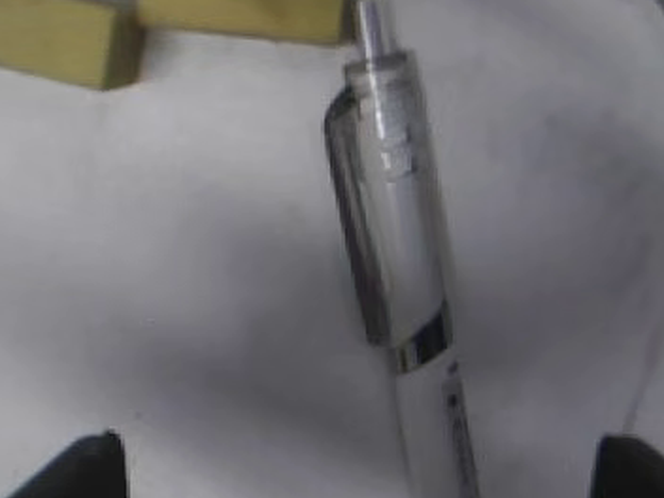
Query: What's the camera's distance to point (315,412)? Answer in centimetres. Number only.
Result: 16.3
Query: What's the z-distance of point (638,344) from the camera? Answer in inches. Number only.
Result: 6.3
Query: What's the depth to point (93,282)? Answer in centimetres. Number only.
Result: 15.8
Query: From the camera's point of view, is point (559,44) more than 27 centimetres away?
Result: no
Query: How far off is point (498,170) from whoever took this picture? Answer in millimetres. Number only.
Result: 153
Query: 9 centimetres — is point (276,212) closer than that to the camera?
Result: no
